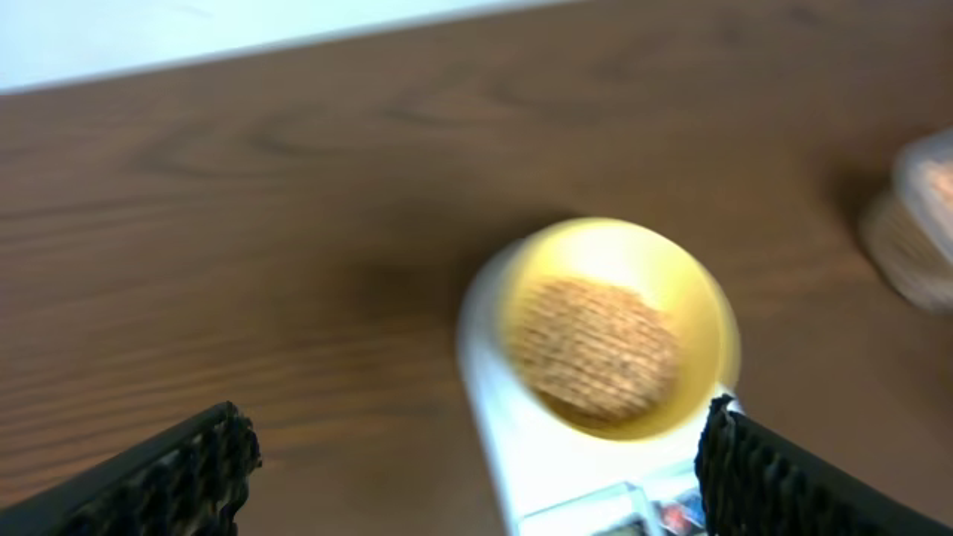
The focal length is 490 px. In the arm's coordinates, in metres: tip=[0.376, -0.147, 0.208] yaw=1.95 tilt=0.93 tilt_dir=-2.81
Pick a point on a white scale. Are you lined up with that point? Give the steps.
White scale: at (554, 463)
Going straight down, the gripper lands at: (457, 489)
Offset right in the picture ≈ 0.053 m
Offset up in the picture ≈ 0.012 m
Picture right, in the arm's axes = (cos(yaw), sin(yaw)) = (cos(1.95), sin(1.95)) = (-0.370, 0.929)
Picture up, in the arm's axes = (-sin(yaw), cos(yaw)) = (-0.929, -0.370)
Move = offset right · picture right + offset up · picture up = 0.053 · (-0.370, 0.929) + 0.012 · (-0.929, -0.370) = (-0.031, 0.045) m
New position = tip + move = (0.376, -0.147) + (-0.031, 0.045) = (0.345, -0.102) m
Length of the move = √((-0.031)² + 0.045²) = 0.055 m
Lined up (within 0.02 m)? 0.055 ≥ 0.02, so no
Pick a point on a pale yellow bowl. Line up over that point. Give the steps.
Pale yellow bowl: at (603, 250)
Going straight down, the gripper lands at: (457, 489)
Offset right in the picture ≈ 0.079 m
Offset up in the picture ≈ 0.122 m
Picture right, in the arm's axes = (cos(yaw), sin(yaw)) = (cos(1.95), sin(1.95)) = (-0.370, 0.929)
Picture up, in the arm's axes = (-sin(yaw), cos(yaw)) = (-0.929, -0.370)
Move = offset right · picture right + offset up · picture up = 0.079 · (-0.370, 0.929) + 0.122 · (-0.929, -0.370) = (-0.143, 0.028) m
New position = tip + move = (0.376, -0.147) + (-0.143, 0.028) = (0.233, -0.119) m
Length of the move = √((-0.143)² + 0.028²) = 0.146 m
Lined up already (within 0.02 m)? 0.146 ≥ 0.02, so no
